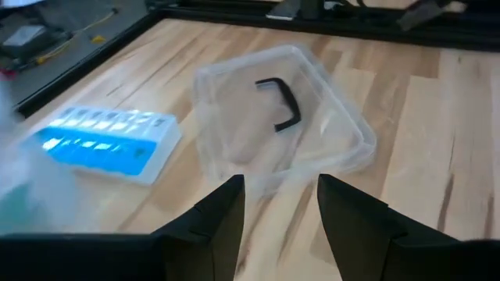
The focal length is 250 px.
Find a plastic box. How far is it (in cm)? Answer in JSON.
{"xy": [252, 149], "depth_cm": 30.3}
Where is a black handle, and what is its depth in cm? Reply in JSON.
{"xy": [285, 90], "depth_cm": 35.2}
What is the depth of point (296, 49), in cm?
41.3
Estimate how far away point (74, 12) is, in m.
3.076
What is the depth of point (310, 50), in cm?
42.1
